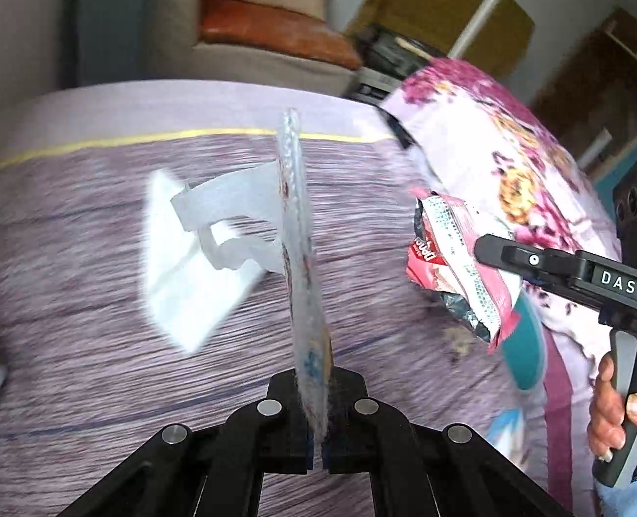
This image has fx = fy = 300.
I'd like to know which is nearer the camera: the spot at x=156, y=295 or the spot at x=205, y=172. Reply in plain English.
Between the spot at x=156, y=295 and the spot at x=205, y=172, the one that comes first in depth is the spot at x=156, y=295.
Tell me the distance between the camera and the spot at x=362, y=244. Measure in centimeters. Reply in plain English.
The distance between the camera and the spot at x=362, y=244 comes out to 28.3 cm.
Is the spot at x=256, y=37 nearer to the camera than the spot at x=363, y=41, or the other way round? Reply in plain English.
Of the two, the spot at x=363, y=41 and the spot at x=256, y=37, the one nearest the camera is the spot at x=256, y=37.
